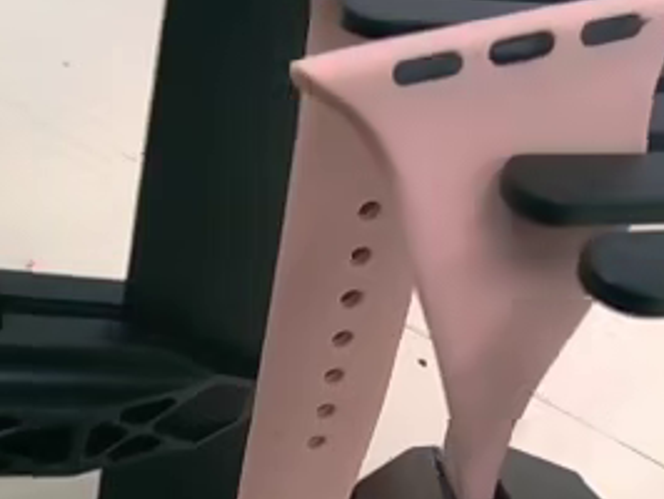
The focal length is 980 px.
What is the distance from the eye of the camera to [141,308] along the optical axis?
16.3cm

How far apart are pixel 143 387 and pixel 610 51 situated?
0.104 meters

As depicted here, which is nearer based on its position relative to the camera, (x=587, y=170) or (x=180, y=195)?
(x=587, y=170)

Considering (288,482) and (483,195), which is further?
(288,482)

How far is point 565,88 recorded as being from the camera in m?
0.071

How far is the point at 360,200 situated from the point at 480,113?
0.058 meters

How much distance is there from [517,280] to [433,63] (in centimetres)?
1.7

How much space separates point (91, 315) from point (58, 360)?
1.4cm

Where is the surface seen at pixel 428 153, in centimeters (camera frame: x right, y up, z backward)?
(0.7, 0.7, -7.0)

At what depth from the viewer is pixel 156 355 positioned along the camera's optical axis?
0.159m

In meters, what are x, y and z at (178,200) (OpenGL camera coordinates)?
(-0.023, 0.007, -0.149)

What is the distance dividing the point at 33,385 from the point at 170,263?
1.10 inches

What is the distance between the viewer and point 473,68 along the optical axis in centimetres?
7.0

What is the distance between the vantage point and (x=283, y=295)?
0.136 m

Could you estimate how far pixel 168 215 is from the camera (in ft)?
0.497

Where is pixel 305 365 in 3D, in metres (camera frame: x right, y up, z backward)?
(-0.004, -0.017, -0.145)

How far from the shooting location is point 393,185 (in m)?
0.071

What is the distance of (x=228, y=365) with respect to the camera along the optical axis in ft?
0.542

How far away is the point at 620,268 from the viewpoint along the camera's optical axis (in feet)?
0.202
